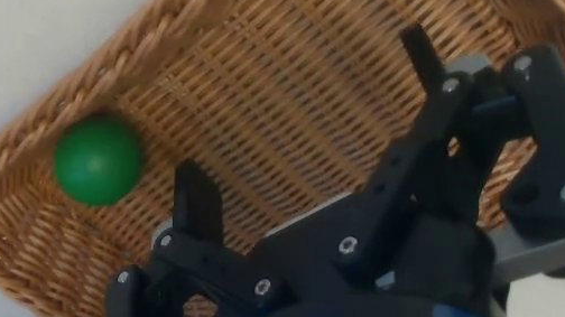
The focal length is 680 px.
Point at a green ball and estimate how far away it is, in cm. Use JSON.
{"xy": [96, 158], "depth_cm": 31.4}
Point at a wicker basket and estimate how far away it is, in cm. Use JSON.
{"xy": [40, 260], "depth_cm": 36.9}
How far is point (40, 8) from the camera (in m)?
0.32
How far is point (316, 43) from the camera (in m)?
0.31
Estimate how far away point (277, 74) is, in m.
0.32
